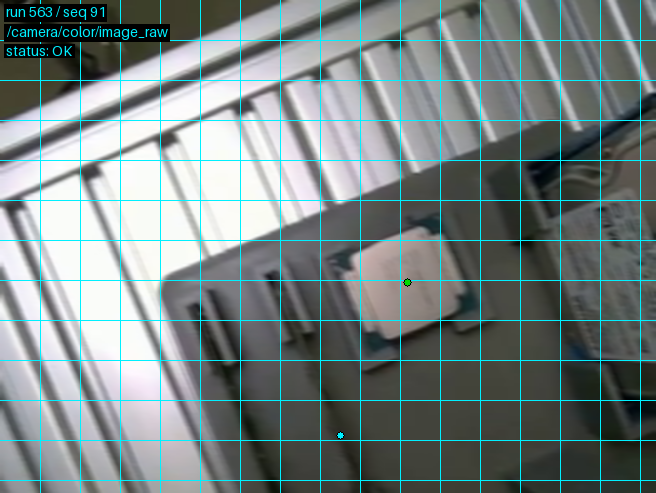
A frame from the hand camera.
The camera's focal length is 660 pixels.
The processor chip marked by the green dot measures 4.4 cm across.
